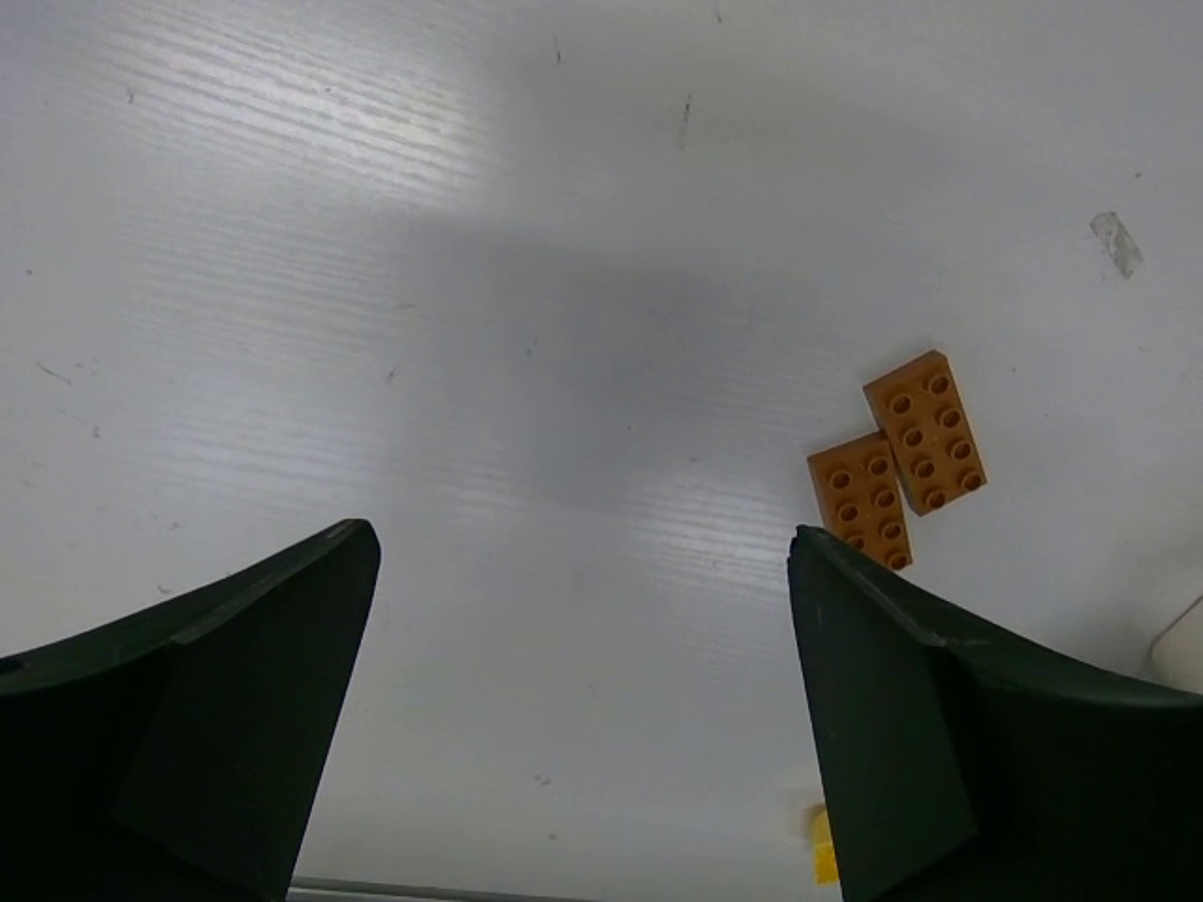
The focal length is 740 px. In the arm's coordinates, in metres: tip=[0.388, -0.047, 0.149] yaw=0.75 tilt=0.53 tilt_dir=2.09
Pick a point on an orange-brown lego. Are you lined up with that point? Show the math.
Orange-brown lego: at (916, 404)
Spot straight below the gripper: (539, 371)
Gap right in the image ≈ 0.146 m
Gap up in the image ≈ -0.014 m
Image right, in the arm's axes = (cos(yaw), sin(yaw)) = (cos(0.75), sin(0.75)) = (0.732, 0.682)
Image up, in the arm's axes = (-sin(yaw), cos(yaw)) = (-0.682, 0.732)
Move = gap right × image right + gap up × image up = 0.146 × (0.732, 0.682) + (-0.014) × (-0.682, 0.732) = (0.116, 0.089) m
Goal = tip + move = (0.388, -0.047) + (0.116, 0.089) = (0.504, 0.042) m
Length of the move = √(0.116² + 0.089²) = 0.146 m
Lined up (within 0.02 m)? 0.146 ≥ 0.02, so no
